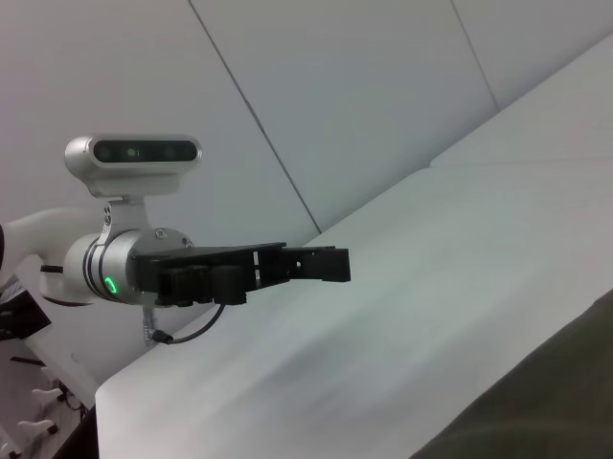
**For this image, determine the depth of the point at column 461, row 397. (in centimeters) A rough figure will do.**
39 centimeters

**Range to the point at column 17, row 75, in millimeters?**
761 millimeters

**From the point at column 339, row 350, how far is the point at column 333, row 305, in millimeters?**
105 millimeters

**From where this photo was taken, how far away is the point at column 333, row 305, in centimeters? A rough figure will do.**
64 centimeters

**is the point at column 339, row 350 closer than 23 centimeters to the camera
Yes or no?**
no

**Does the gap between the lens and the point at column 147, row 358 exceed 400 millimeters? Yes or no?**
yes

